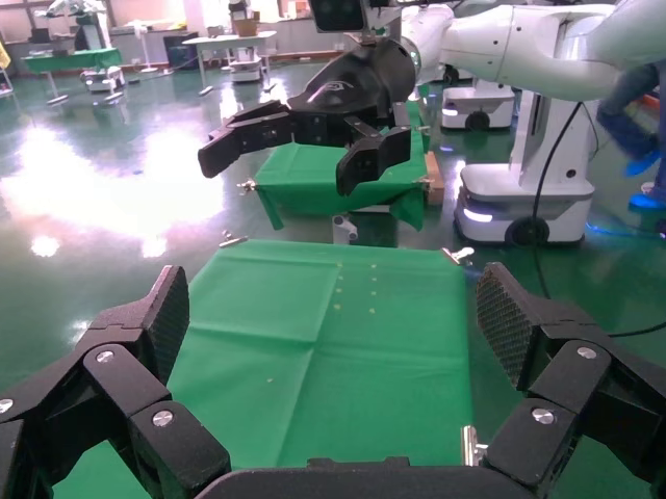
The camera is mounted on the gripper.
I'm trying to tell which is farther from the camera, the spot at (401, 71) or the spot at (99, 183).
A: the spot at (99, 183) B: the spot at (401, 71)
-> A: the spot at (99, 183)
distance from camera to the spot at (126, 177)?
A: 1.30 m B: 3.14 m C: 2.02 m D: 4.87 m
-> B: 3.14 m
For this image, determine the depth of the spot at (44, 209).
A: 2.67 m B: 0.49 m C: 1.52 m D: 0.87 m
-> A: 2.67 m
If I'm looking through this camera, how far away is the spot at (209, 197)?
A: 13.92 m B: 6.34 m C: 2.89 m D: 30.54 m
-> C: 2.89 m
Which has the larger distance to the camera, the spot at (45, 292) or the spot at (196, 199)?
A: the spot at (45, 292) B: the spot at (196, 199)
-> B: the spot at (196, 199)
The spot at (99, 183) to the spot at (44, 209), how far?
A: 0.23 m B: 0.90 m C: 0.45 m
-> C: 0.45 m
